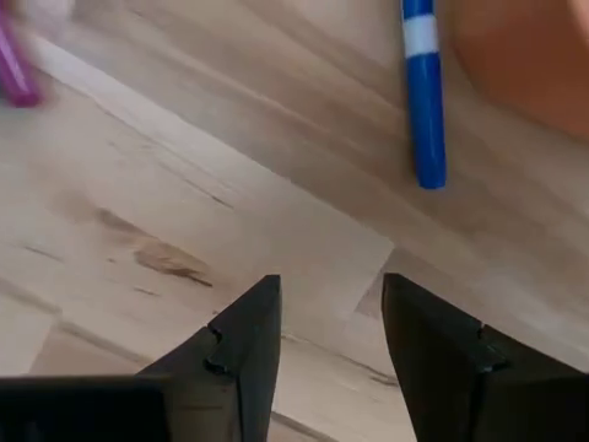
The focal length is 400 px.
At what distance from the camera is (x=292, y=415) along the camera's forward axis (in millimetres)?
172

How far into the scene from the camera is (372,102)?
0.150m

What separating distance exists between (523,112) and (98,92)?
0.530 ft

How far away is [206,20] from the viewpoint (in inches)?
5.60

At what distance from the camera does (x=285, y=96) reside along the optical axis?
148 millimetres

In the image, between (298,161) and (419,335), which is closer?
(419,335)

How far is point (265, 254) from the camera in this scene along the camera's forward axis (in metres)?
0.159

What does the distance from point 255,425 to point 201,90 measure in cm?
11.6

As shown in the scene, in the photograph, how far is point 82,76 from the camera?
0.143 meters

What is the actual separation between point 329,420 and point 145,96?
153 mm

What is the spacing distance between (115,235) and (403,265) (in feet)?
0.377

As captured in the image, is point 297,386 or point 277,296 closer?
point 277,296

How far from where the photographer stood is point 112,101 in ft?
0.477

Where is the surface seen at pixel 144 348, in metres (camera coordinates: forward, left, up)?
(0.163, 0.062, -0.052)

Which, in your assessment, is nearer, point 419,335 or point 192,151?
point 419,335

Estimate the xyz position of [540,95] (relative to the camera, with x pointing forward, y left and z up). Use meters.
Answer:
(0.110, -0.069, 0.035)

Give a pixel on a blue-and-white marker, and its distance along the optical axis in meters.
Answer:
(423, 101), 0.142 meters

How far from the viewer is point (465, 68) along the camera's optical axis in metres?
0.147
